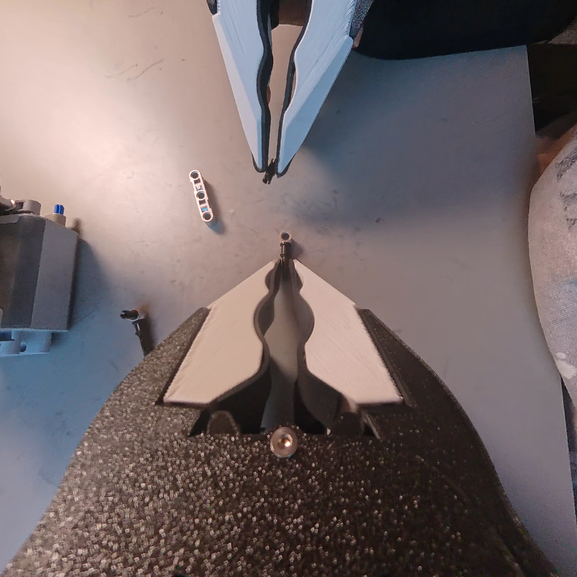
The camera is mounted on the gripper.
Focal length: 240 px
Q1. How far away does the point at (x=539, y=277) sit from the point where this was shot?
A1. 13.4cm.

Q2. From where this photo was taken, how far away is the point at (x=258, y=377)?
A2. 7.0cm.

Q3. Which object has the greater depth, the point at (x=102, y=44) or the point at (x=500, y=288)?
A3. The point at (x=102, y=44).

Q4. The point at (x=438, y=259) vs the point at (x=216, y=370): how much deeper into the scene is the first?
A4. 8.1cm.

Q5. What's the camera's distance to the point at (x=312, y=381)?
A5. 7.0cm.

